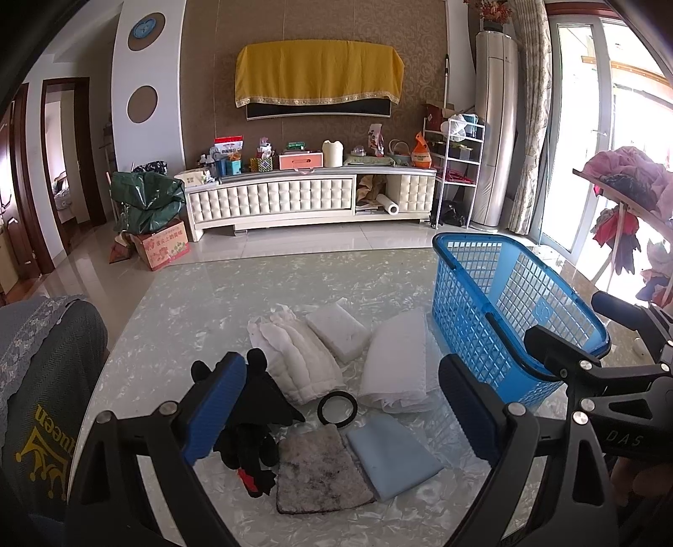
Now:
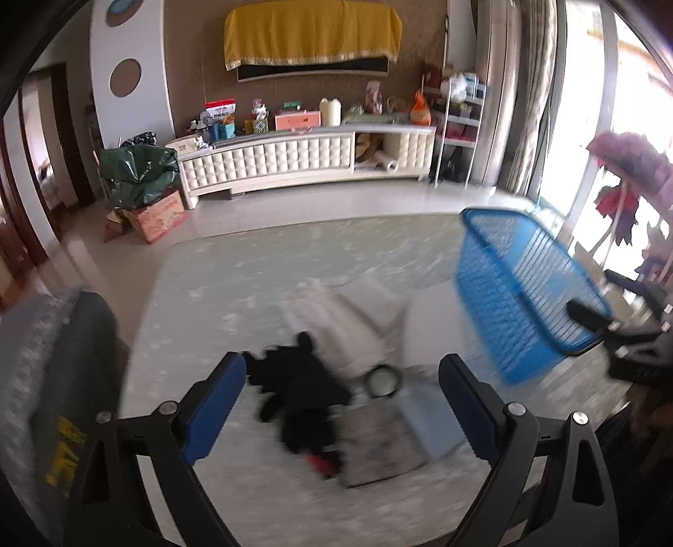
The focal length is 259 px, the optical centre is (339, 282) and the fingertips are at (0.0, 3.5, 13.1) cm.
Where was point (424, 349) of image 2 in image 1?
[383, 377]
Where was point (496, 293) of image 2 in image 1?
[468, 318]
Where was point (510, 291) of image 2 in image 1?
[480, 313]
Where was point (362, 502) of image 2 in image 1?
[298, 532]
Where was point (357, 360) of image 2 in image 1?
[311, 384]
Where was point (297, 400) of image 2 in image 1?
[238, 414]
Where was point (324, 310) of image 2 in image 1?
[286, 334]
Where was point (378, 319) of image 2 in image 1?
[341, 346]
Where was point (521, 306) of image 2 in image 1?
[491, 328]
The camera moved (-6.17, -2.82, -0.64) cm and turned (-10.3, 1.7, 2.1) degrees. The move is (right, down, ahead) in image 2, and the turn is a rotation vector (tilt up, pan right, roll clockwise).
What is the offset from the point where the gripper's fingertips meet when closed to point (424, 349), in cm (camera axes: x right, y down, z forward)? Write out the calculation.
Match in image 1: (383, 377)
Lens distortion: small
With the camera's turn undone = (383, 377) rotated by (10.3, -1.7, -2.1) degrees = (376, 325)
Disparity in x = 376 - 424 = -48 px
Pixels from centre = 376 - 339 = 37 px
Depth = (focal length * move right - pixels from centre * move ahead) / disparity = (259 * (-6.17) - 37 * (-0.64)) / (-48) = (-1598.03 - (-23.68)) / (-48) = -1574.35 / (-48) = 32.8 cm
Right of the camera ~ 11.4 cm
Down from the camera ~ 9.0 cm
Offset = (right, down, depth) - fingertips = (11.4, 9.0, 32.8) - (0.0, 3.5, 13.1) = (11.4, 5.5, 19.7) cm
Between the fingers? no
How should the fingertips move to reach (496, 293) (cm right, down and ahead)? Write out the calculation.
Match in image 1: (468, 318)
Lens distortion: too large to triangulate
Estimated depth ~ 28.9 cm
Right of the camera ~ 20.2 cm
Down from the camera ~ 1.4 cm
Offset = (right, down, depth) - fingertips = (20.2, 1.4, 28.9) - (0.0, 3.5, 13.1) = (20.2, -2.1, 15.8) cm
Between the fingers? no
